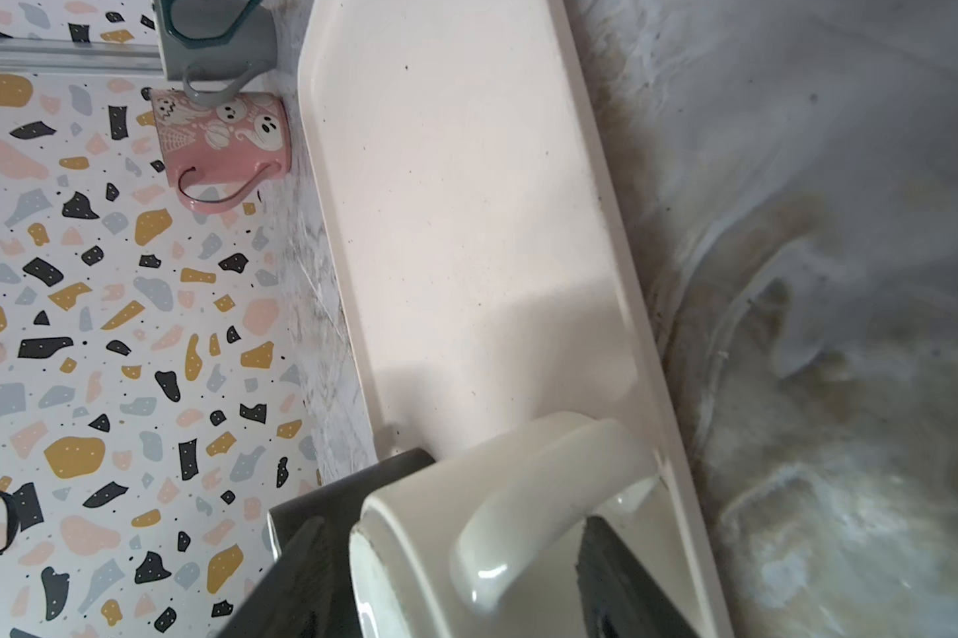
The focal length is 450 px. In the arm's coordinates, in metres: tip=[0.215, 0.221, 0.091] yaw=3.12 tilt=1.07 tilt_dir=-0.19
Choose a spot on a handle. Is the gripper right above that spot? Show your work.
Handle: pixel (598, 465)
Going straight down, the gripper lands at: (560, 486)
Gap right in the image ≈ 0.002 m
Gap up in the image ≈ 0.003 m
Image right, in the arm's axes = (cos(yaw), sin(yaw)) = (cos(3.12), sin(3.12)) = (-1.000, 0.022)
Image up, in the arm's axes = (-sin(yaw), cos(yaw)) = (-0.022, -1.000)
Move = gap right × image right + gap up × image up = 0.002 × (-1.000, 0.022) + 0.003 × (-0.022, -1.000) = (-0.002, -0.003) m
Goal = tip + move = (0.215, 0.221) + (-0.002, -0.003) = (0.213, 0.218) m
Length of the move = √((-0.002)² + (-0.003)²) = 0.004 m
Lined up (within 0.02 m)? 0.004 < 0.02, so yes
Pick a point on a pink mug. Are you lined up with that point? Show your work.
Pink mug: pixel (224, 144)
Going straight down, the gripper lands at: (560, 486)
Gap right in the image ≈ -0.446 m
Gap up in the image ≈ 0.065 m
Image right, in the arm's axes = (cos(yaw), sin(yaw)) = (cos(3.12), sin(3.12)) = (-1.000, 0.022)
Image up, in the arm's axes = (-sin(yaw), cos(yaw)) = (-0.022, -1.000)
Move = gap right × image right + gap up × image up = -0.446 × (-1.000, 0.022) + 0.065 × (-0.022, -1.000) = (0.445, -0.075) m
Goal = tip + move = (0.215, 0.221) + (0.445, -0.075) = (0.660, 0.146) m
Length of the move = √(0.445² + (-0.075)²) = 0.451 m
Lined up (within 0.02 m)? 0.451 ≥ 0.02, so no
